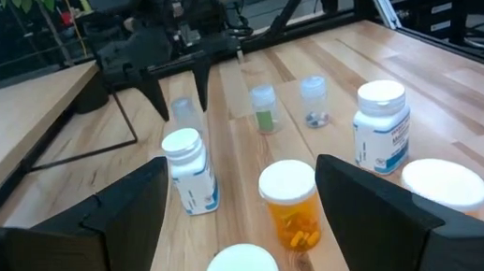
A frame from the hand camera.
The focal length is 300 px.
- Tap the white cap at (242, 263) on its side nearest the white bottle at (382, 118). Does it scoot left or right as the camera sees it?
- Left.
- If both were the same real size, which would look bigger in the photo: the white cap at (242, 263) or the white bottle at (382, 118)?
- The white cap.
- Reading this photo left to right like a line of text, which comes first, the white bottle at (382, 118) or the white cap at (242, 263)?
- The white cap.
- In top-left-origin pixel coordinates, would checking whether the y of the white bottle at (382, 118) exceeds the y of the white cap at (242, 263) return true?
- No.
- If the true camera distance of the white bottle at (382, 118) were mistakenly recorded as the distance of the white cap at (242, 263), would the recorded value for the white cap at (242, 263) be too high or too low?
- Too high.
